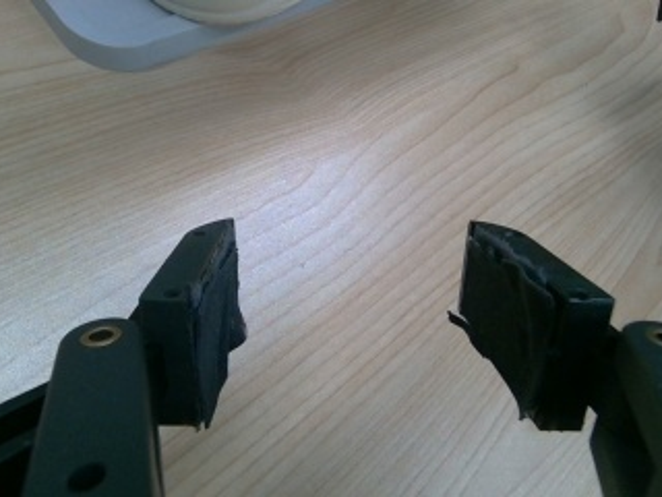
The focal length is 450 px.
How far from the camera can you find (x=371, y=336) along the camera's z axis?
16.2 centimetres

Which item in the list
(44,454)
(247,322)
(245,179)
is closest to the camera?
(44,454)

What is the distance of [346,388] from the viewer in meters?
0.151

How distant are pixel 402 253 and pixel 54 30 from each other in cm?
15.9

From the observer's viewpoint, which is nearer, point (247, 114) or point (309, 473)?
point (309, 473)

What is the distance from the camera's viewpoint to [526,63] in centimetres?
26.6

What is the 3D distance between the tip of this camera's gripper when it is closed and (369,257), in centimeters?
6.2

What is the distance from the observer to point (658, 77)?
31.6 cm

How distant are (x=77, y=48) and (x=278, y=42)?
0.084 m

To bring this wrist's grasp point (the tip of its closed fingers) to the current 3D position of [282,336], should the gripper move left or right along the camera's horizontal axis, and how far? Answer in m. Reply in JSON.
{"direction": "left", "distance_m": 0.020}

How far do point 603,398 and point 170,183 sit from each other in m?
0.139

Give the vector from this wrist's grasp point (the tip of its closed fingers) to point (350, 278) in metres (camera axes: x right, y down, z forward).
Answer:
(0.003, 0.005, 0.055)

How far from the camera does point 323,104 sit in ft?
0.648

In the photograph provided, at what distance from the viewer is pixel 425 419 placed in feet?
0.513

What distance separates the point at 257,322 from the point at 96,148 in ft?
0.273

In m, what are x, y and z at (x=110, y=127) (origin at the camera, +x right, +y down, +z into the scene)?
(-0.080, -0.044, 0.157)

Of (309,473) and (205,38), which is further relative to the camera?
(205,38)

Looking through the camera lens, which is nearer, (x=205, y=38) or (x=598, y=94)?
(x=205, y=38)

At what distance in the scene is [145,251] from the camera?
144 millimetres

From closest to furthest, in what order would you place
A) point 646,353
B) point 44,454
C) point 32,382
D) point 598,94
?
point 44,454 < point 646,353 < point 32,382 < point 598,94

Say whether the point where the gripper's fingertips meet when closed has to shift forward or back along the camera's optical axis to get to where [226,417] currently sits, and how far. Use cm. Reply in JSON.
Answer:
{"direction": "forward", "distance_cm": 2.1}

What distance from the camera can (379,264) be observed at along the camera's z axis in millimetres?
175

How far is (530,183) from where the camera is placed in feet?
0.739

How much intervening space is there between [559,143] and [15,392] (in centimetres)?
26.3

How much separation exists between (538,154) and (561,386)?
7.31 inches

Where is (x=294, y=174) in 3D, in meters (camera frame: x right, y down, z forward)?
(-0.015, -0.029, 0.177)

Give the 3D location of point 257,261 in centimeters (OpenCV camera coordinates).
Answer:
(-2.6, 0.5, 15.7)
